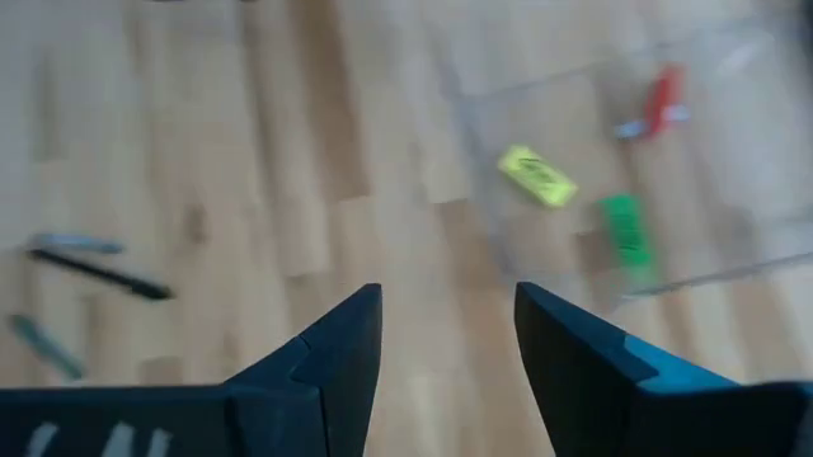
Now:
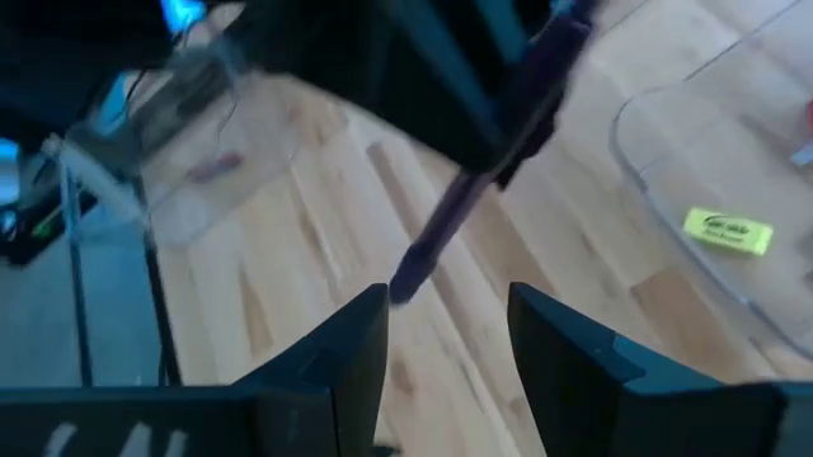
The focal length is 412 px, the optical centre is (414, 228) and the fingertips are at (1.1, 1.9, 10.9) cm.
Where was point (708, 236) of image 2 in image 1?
[517, 176]
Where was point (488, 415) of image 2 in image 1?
[270, 284]
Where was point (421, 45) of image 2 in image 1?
out of view
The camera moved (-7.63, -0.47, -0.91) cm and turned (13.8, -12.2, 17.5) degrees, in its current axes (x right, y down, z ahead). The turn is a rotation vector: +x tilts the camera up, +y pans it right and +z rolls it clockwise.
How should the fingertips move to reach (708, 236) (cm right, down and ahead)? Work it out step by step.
Match in image 1: (517, 176)
Lens distortion: small
Without the rotation = (517, 176) rotated by (-13.8, 12.2, -17.5) degrees = (607, 230)
Disparity in x = 607 - 708 = -101 px
Pixels from centre = 607 - 414 = 193 px
Depth = (focal length * move right - pixels from centre * move ahead) / disparity = (412 * (-7.63) - 193 * (-0.91)) / (-101) = (-3143.56 - (-175.63)) / (-101) = -2967.93 / (-101) = 29.4 cm
Right of the camera ≈ 21.2 cm
Down from the camera ≈ 0.6 cm
From the fingertips = (right, down, depth) - fingertips = (21.2, 0.6, 29.4) - (1.1, 1.9, 10.9) = (20.1, -1.3, 18.5) cm
Between the fingers? no
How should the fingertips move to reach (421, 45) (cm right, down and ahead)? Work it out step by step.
Match in image 1: out of view, so can't triangulate
Depth ≈ 9.4 cm
Right of the camera = (x - centre x) * depth / focal length = (421 - 414) * 9.4 / 412 = 0.2 cm
Down from the camera = (y - centre y) * depth / focal length = (45 - 228) * 9.4 / 412 = -4.2 cm
From the fingertips = (right, down, depth) - fingertips = (0.2, -4.2, 9.4) - (1.1, 1.9, 10.9) = (-0.9, -6.1, -1.5) cm
Between the fingers? no
